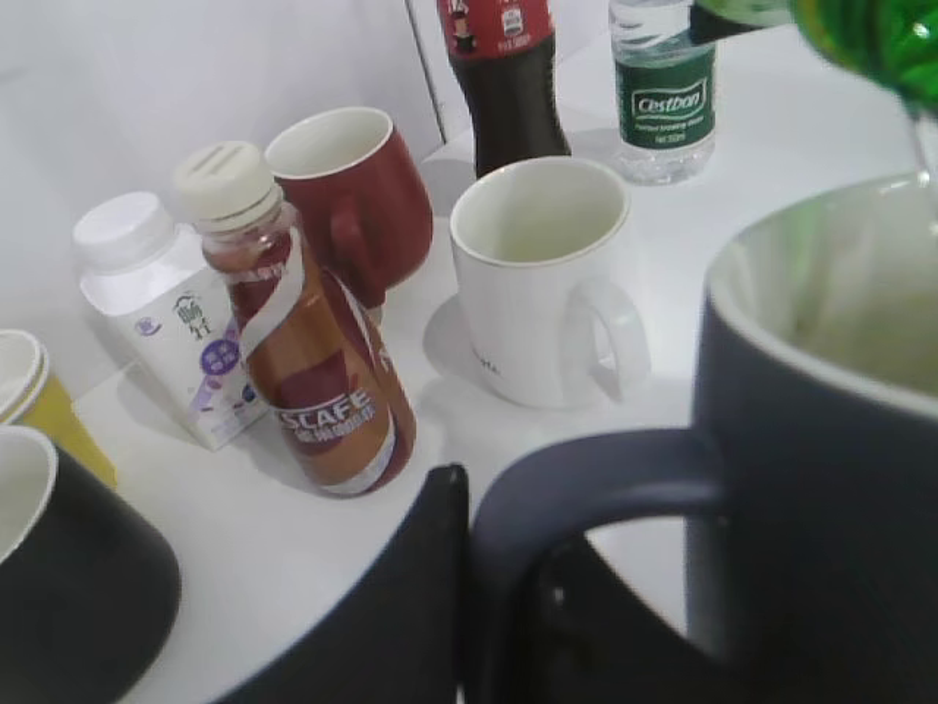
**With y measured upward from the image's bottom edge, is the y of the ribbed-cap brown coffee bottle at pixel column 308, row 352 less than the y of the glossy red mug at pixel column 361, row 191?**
yes

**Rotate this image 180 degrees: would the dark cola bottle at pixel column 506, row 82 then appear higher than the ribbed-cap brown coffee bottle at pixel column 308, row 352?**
no

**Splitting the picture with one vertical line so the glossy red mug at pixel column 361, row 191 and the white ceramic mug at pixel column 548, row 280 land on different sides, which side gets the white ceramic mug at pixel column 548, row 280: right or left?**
right

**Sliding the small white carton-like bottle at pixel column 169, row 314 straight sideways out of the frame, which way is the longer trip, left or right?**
right

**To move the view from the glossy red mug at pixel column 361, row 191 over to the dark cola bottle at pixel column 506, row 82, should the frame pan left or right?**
right

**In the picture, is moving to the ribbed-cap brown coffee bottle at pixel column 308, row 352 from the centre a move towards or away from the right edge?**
away from

